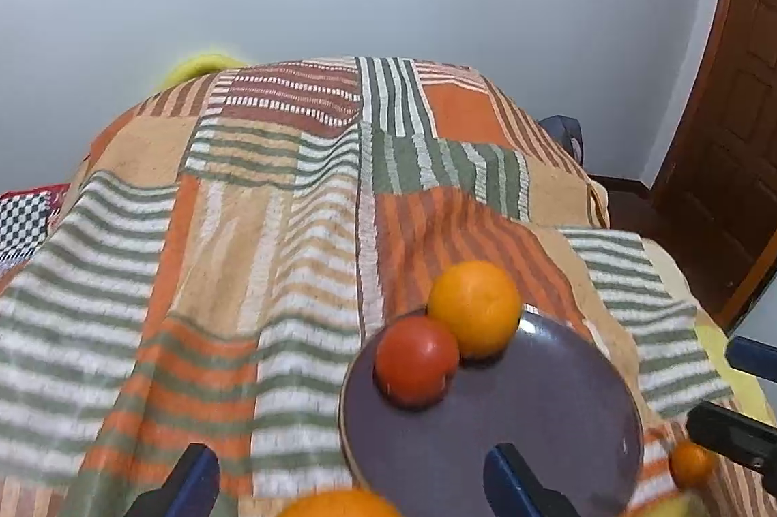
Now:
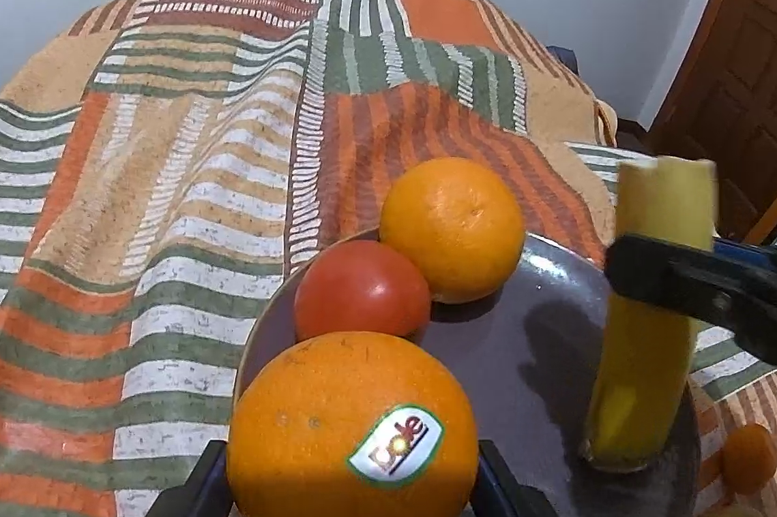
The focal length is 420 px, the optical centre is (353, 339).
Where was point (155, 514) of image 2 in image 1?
[329, 460]
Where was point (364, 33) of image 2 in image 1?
[399, 134]
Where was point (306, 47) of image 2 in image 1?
[358, 151]
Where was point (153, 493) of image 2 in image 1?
[285, 475]
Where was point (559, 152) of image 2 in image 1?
[553, 240]
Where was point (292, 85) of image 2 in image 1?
[351, 188]
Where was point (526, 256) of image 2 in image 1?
[523, 325]
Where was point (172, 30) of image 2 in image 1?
[245, 125]
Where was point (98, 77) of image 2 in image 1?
[188, 163]
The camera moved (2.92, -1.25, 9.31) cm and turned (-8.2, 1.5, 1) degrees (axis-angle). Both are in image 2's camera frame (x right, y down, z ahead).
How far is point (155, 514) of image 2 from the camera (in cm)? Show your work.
Match in image 1: (329, 460)
Lens distortion: too large to triangulate
Depth ≈ 7.7 cm
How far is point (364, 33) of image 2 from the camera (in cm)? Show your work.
Match in image 1: (399, 134)
Lens distortion: too large to triangulate
Depth ≈ 33.2 cm
